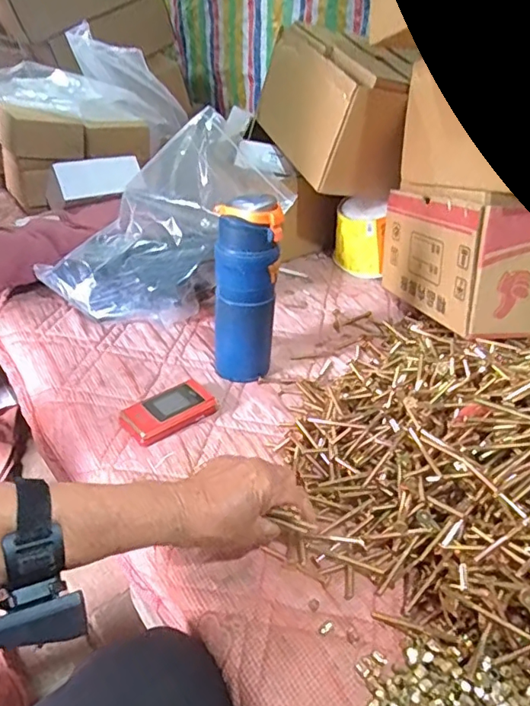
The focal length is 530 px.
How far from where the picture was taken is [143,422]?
0.576 metres

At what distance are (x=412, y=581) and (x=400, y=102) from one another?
26.29 inches

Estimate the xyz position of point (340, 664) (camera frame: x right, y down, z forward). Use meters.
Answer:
(0.057, 0.234, 0.394)

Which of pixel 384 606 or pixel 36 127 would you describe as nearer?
pixel 384 606

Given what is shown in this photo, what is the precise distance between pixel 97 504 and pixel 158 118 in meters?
1.104

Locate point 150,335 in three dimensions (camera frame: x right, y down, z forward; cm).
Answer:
(-16.5, -2.6, 75.8)

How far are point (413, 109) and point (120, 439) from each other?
2.057ft

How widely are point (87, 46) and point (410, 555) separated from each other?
1.183 meters

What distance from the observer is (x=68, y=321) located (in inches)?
30.03

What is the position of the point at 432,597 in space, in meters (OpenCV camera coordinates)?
(0.140, 0.204, 0.440)

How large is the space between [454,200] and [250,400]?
370 mm

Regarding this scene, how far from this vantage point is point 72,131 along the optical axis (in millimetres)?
1037

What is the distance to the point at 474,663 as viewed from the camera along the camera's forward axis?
381 mm

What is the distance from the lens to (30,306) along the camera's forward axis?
2.627 feet

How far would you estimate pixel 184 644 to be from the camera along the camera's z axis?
40.9 cm

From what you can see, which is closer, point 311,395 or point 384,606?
point 384,606

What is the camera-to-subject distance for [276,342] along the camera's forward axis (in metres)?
0.765

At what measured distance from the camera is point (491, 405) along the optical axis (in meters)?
0.510

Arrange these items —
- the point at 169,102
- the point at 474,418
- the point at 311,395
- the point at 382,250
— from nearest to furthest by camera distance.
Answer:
the point at 474,418, the point at 311,395, the point at 382,250, the point at 169,102

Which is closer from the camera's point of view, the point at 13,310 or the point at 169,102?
the point at 13,310

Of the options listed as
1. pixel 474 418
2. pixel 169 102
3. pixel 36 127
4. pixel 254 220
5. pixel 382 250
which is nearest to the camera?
pixel 474 418

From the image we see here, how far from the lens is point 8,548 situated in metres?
0.332

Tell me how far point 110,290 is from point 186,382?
20.9 cm
